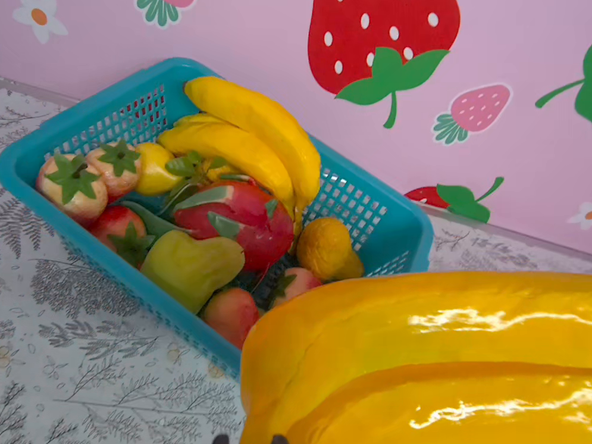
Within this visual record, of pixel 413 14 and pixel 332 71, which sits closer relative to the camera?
pixel 413 14

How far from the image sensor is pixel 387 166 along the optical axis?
61.7cm

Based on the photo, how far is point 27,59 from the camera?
492 mm

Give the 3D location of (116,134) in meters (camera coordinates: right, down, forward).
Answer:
(-0.193, -0.087, 0.408)

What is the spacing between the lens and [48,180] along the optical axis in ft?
1.009

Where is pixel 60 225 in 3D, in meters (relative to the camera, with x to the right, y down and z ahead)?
(-0.180, 0.003, 0.286)

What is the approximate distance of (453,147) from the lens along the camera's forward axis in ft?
1.944

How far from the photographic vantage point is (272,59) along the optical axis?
501 millimetres

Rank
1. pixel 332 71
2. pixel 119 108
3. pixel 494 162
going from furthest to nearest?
1. pixel 494 162
2. pixel 332 71
3. pixel 119 108

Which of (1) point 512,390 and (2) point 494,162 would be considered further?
(2) point 494,162

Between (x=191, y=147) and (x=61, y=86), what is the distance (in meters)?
0.251

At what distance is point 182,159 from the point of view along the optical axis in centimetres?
41.9

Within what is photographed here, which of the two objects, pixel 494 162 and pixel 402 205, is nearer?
pixel 402 205

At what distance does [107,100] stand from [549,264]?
65.5 cm

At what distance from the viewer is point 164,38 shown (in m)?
0.479

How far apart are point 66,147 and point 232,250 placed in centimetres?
18.4

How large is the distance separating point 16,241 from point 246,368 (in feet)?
1.180

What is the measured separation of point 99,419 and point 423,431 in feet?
0.908

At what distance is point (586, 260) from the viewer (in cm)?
69.4

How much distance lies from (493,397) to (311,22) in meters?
0.422

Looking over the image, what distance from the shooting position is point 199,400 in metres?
0.352

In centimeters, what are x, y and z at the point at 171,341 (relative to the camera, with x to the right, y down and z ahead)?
(-12.2, 10.8, 37.2)

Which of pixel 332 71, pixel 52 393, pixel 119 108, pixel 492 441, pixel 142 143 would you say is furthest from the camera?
pixel 332 71
